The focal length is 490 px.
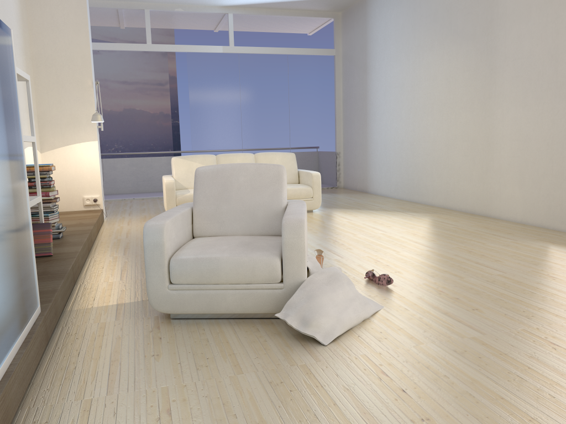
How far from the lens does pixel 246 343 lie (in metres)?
2.45

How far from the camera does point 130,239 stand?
5325 mm

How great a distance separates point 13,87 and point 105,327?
1.33m

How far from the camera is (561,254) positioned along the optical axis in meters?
4.10

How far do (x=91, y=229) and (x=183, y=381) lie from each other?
341cm

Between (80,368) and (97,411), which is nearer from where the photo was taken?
(97,411)

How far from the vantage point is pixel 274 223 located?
324 centimetres

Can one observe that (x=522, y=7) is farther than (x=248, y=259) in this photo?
Yes

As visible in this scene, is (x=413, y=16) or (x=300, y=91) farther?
(x=300, y=91)

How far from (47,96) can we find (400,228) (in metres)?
4.75

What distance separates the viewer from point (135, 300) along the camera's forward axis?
320 cm

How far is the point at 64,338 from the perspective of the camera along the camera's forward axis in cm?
258

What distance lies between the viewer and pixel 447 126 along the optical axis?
679cm

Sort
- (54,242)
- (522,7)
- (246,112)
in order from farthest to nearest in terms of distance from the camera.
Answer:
(246,112), (522,7), (54,242)

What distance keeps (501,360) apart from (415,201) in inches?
224

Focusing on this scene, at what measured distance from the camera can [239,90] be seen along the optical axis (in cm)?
961

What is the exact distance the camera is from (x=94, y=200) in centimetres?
662

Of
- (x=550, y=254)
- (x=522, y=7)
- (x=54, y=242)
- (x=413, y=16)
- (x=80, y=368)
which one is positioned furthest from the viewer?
(x=413, y=16)

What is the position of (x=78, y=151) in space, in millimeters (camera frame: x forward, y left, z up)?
(6527, 2720, 806)

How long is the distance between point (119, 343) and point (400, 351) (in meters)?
1.40

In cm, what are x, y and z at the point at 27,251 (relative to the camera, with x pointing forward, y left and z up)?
(233, 121, -19)

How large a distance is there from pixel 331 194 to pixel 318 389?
749 cm

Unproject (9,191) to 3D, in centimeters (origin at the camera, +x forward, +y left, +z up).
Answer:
(209, 116, 9)
